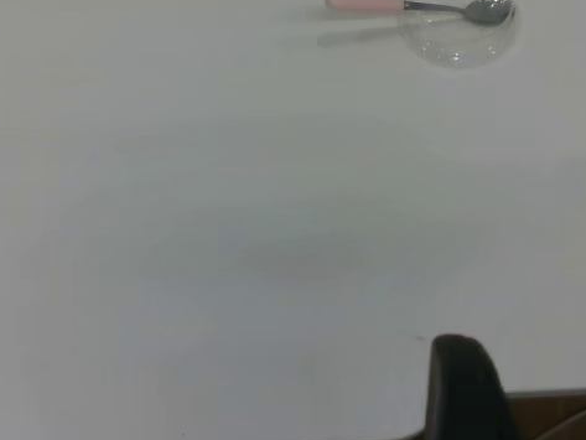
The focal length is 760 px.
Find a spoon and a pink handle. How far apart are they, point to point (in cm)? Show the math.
Spoon: at (486, 11), depth: about 57.5 cm
Pink handle: at (342, 1), depth: about 55.1 cm
Gap across the image: about 10.9 cm
Depth gap = 57.5 - 55.1 = 2.4 cm
Distance = sqrt(gap across the image^2 + depth gap^2) = sqrt(10.9^2 + 2.4^2) = 11.2 cm
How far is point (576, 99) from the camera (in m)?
0.543
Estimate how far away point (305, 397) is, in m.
0.456
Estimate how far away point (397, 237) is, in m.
0.499
